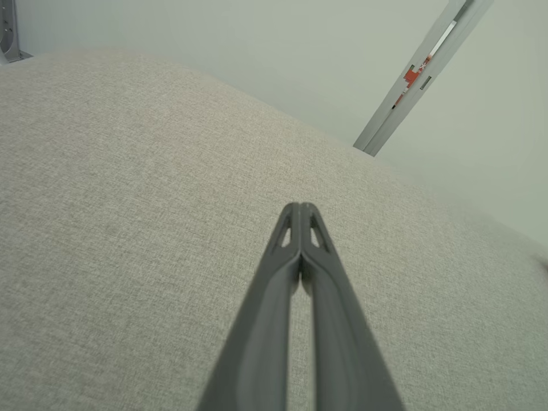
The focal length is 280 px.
### Compare the depth of the surface at x=303, y=15 and the surface at x=338, y=148; which is closer to the camera? Tell me briefly.
That's the surface at x=338, y=148.

### Find the distance between the surface at x=458, y=150 and the surface at x=263, y=167. I need it in millimetres. Tell me briefly.
685 millimeters

### In this picture, how far from the camera is the surface at x=458, y=150? I need it in millimetres. Tell me briefly.
726 millimeters from the camera.

### Estimate the distance between the camera and the surface at x=228, y=173. I need it in millimetres. Tell me briefly.
I'd estimate 269 millimeters.

### In this photo, does the surface at x=263, y=167 lie less than 400 millimeters from the point the shot was taken from?
yes

### How far from the camera would you say the surface at x=529, y=31 is? I need it in millimetres. Tell me briefly.
It's 535 millimeters away.

### Quick check: how far is the surface at x=338, y=148 from the surface at x=527, y=102? I need it in millimetres. Tell me briefly.
roughly 584 millimeters

